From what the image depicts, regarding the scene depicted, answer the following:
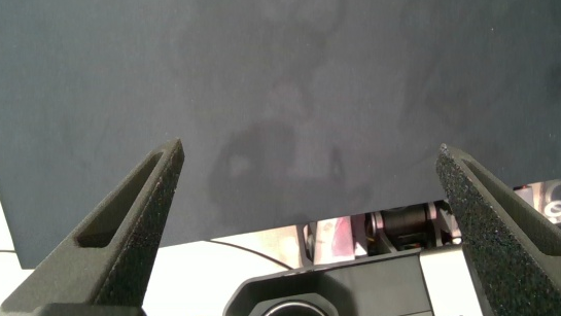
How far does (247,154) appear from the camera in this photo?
1.047 feet

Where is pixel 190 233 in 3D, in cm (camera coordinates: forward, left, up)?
(32.6, 8.7, -7.4)

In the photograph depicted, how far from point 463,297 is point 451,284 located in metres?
0.019

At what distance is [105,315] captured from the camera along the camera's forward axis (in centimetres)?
6.2

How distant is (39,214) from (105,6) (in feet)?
0.665

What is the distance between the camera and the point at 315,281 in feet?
1.257

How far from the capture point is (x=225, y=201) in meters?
0.324

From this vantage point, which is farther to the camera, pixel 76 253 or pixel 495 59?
pixel 495 59

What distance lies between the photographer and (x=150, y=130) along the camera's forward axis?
31.1 centimetres

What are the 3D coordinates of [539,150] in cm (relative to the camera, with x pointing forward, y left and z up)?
(33.5, -26.4, 0.7)

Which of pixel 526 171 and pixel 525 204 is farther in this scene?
pixel 526 171

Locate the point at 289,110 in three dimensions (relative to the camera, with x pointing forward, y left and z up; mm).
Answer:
(316, -9, 45)

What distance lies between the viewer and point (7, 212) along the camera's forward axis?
314 millimetres

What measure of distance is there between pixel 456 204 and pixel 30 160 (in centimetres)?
35.2

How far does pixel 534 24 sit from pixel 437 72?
0.104 meters

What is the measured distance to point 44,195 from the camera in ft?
1.027

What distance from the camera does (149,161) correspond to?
0.107 m

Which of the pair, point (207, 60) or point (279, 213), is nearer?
point (207, 60)

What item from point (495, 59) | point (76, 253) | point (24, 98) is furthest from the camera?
point (495, 59)

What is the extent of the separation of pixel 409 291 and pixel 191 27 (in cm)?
35.7

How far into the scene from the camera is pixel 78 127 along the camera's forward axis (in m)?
0.307

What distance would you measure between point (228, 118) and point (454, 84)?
22.1 cm

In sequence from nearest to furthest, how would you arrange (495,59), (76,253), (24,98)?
(76,253)
(24,98)
(495,59)
